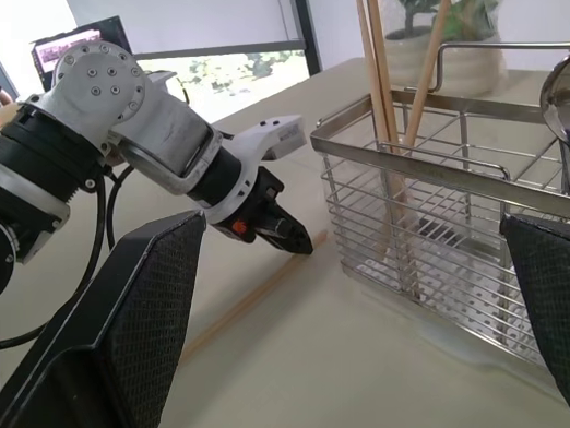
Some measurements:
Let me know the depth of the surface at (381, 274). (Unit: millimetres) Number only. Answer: 356
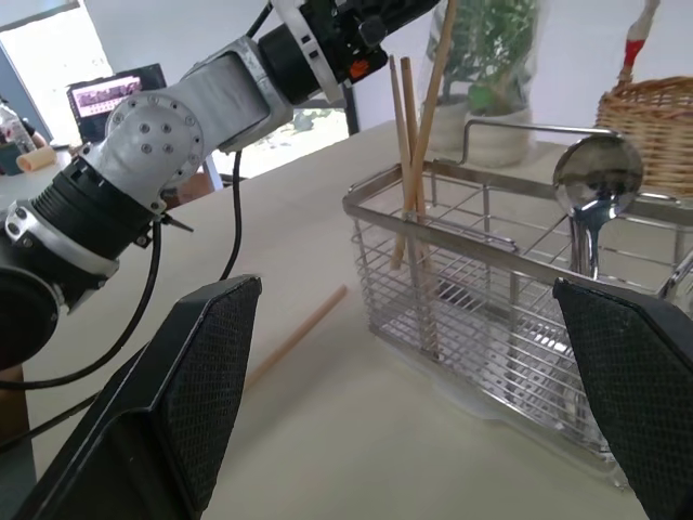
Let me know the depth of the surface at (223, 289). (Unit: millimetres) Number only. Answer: 82
